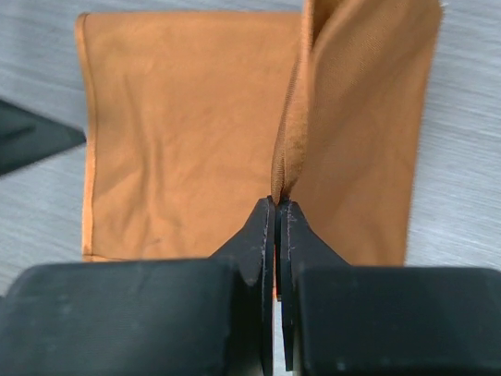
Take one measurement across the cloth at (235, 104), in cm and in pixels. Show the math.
Actual span ≈ 29.4 cm
Edge pixels: (88, 104), (422, 104)
Apparent span = 422 − 88 = 334 px
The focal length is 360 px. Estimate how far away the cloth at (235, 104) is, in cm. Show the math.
Depth = focal length × actual span / apparent span = 360 × 29.4 / 334 = 31.7 cm
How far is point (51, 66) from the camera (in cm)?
33.8
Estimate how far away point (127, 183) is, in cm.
33.3
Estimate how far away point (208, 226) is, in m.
0.321
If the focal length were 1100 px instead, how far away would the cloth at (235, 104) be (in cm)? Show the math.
Depth = focal length × actual span / apparent span = 1100 × 29.4 / 334 = 96.8 cm
